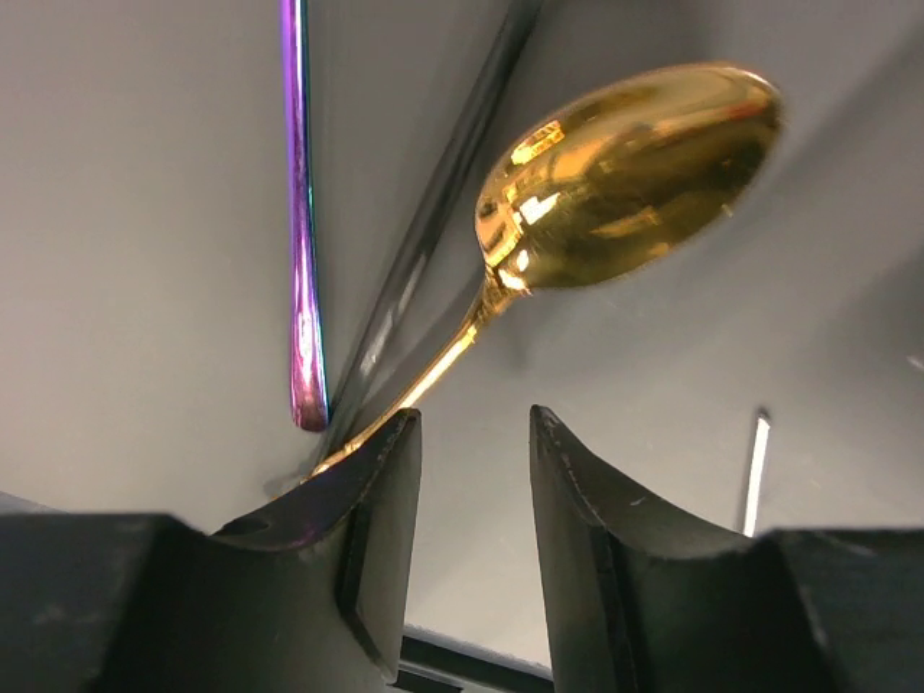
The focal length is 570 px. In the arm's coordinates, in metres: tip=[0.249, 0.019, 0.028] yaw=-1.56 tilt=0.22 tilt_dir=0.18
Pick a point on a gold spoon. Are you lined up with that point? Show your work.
Gold spoon: pixel (633, 166)
Going straight down, the gripper lands at: (475, 380)
Gap right in the image ~ 0.029 m
Gap up in the image ~ 0.072 m
Image right, in the arm's axes = (cos(yaw), sin(yaw)) = (cos(-1.56), sin(-1.56)) = (0.011, -1.000)
Image up, in the arm's axes = (-sin(yaw), cos(yaw)) = (1.000, 0.011)
Move = gap right * image right + gap up * image up = 0.029 * (0.011, -1.000) + 0.072 * (1.000, 0.011) = (0.072, -0.028) m
Target = tip + move = (0.249, 0.019) + (0.072, -0.028) = (0.321, -0.009) m
Length of the move = sqrt(0.072**2 + (-0.028)**2) = 0.077 m
Lined up (within 0.02 m)? 0.077 >= 0.02, so no
